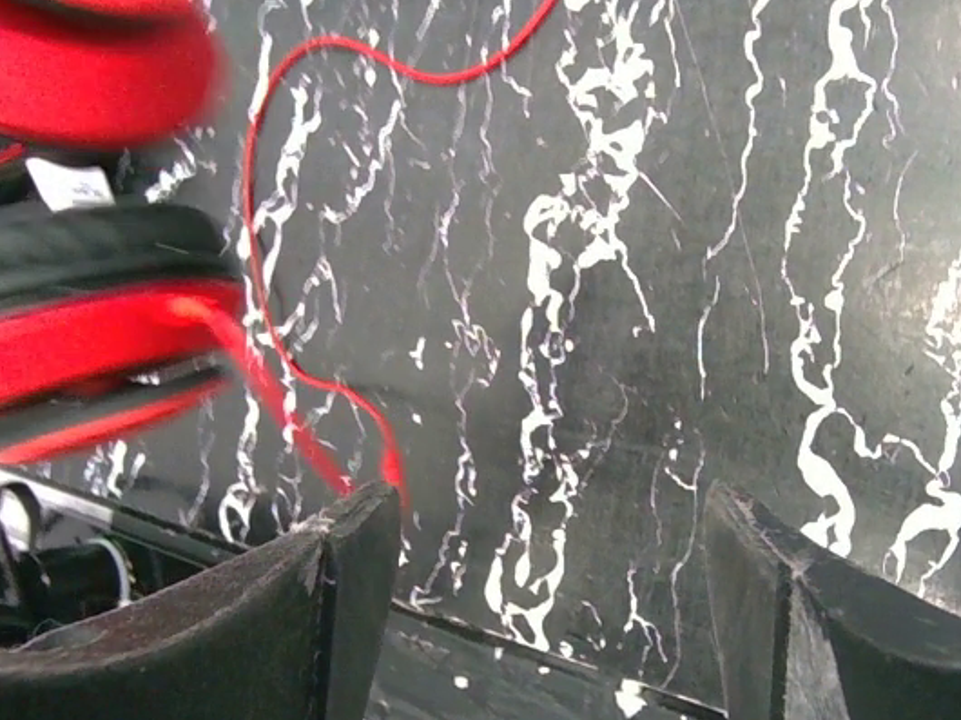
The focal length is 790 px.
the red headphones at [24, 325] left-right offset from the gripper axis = left: 12.0 cm
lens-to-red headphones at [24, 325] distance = 17.7 cm
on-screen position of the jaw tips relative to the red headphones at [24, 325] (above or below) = below
